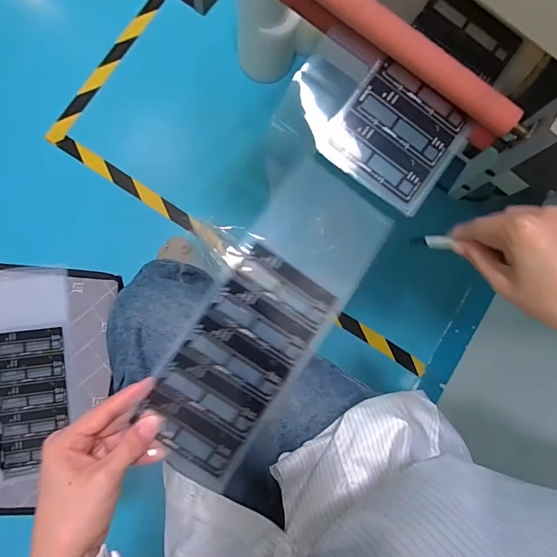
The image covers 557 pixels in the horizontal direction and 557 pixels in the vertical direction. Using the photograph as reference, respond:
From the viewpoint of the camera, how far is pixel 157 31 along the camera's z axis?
1067 mm

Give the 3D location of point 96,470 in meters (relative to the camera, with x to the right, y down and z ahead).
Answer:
(-0.129, 0.137, 0.288)

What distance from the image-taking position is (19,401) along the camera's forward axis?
55.1cm

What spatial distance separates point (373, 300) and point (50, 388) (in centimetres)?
75.7

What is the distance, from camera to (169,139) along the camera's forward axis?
3.596 feet

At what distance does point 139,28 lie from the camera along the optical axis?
3.509 feet

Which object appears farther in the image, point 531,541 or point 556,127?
point 556,127

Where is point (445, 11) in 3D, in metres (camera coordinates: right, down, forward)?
(0.146, -0.232, 0.346)

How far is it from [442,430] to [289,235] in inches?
29.49

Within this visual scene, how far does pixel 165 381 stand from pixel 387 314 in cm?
82.7

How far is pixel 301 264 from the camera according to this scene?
1.13 metres

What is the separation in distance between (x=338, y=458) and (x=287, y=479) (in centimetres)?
5.5

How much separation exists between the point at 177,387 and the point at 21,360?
1.168 ft

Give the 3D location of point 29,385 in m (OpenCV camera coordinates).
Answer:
(-0.338, 0.147, 0.556)

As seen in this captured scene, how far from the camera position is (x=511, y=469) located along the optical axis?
632 millimetres

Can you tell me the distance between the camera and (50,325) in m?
0.57

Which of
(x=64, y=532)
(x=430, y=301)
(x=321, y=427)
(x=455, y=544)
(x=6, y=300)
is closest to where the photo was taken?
(x=455, y=544)

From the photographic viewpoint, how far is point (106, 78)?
106.0 cm

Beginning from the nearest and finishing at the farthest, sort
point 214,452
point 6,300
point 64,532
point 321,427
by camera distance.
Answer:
point 64,532, point 214,452, point 321,427, point 6,300

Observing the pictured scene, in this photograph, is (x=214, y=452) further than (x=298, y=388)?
No

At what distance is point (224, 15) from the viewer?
1.03 meters

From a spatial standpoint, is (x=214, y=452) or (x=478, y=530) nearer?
(x=478, y=530)

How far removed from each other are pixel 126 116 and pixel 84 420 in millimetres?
977
